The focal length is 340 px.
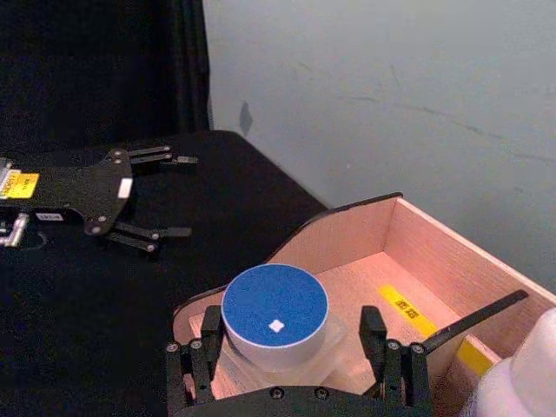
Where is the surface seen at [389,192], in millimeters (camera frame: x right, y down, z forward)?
(139, -20, 414)

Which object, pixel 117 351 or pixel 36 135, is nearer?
pixel 117 351

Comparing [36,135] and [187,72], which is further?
[187,72]

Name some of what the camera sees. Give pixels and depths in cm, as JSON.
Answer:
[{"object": "facial cleanser", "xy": [274, 307], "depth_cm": 15.4}, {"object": "tiered storage box", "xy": [417, 234], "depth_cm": 26.3}]

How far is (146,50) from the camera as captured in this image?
802 millimetres

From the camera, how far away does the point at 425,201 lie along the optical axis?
0.370 metres

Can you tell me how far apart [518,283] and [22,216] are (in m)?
0.343

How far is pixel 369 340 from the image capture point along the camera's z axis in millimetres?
147

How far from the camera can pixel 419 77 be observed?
0.339m

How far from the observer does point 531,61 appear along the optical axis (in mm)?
251

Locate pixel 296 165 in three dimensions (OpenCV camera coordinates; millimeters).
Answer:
(38, -76, 602)

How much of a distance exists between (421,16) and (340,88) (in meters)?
0.142

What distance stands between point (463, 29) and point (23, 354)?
474 millimetres

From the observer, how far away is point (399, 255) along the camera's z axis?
0.286m

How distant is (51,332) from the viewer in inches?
12.48

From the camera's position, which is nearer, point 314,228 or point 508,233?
point 314,228

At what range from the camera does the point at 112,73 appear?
78.2 cm

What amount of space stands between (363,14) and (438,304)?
0.319 m
